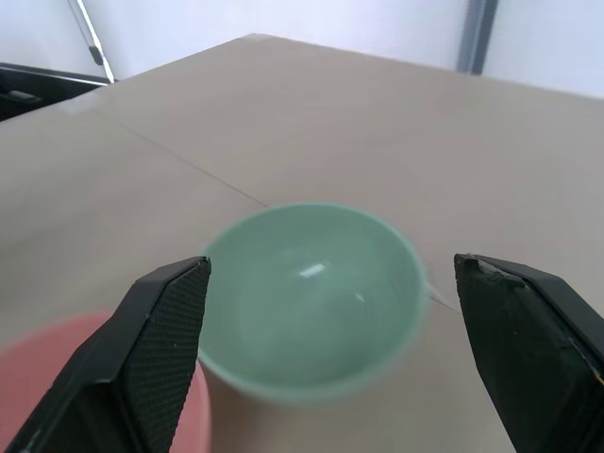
- From this vantage point, how far off is point (150, 142)?
a. 239mm
b. 473mm
c. 936mm
d. 121mm
- b.
- does point (107, 118) exceed 800mm in distance from the camera
a. Yes
b. No
- b.
- How far away from the viewer does the green bowl at (311, 302) sit?
a. 257mm
b. 471mm
c. 863mm
d. 1583mm
- a.
